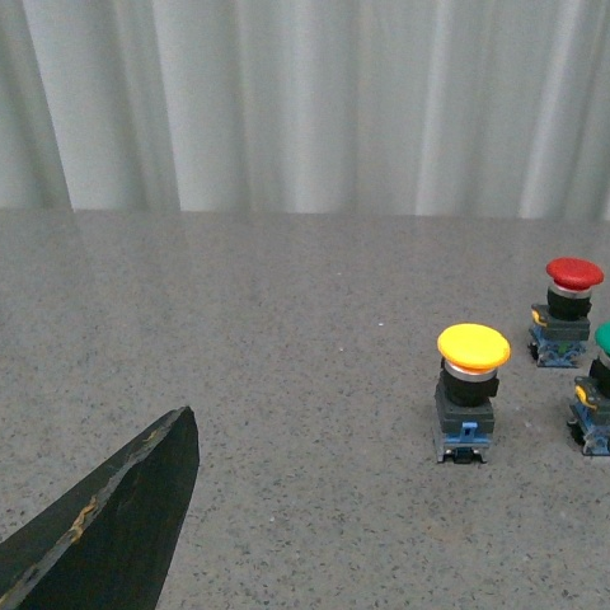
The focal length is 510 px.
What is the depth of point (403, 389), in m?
0.35
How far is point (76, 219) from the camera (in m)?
0.63
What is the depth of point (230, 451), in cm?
29.5
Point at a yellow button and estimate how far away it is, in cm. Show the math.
Position in the image: (475, 348)
Edge pixels: (437, 346), (508, 346)
Size in pixels = 508 − 437 = 71 px
Real size ≈ 3.7 cm
Depth = focal length × real size ÷ size in pixels = 510 × 3.7 ÷ 71 = 26.6 cm
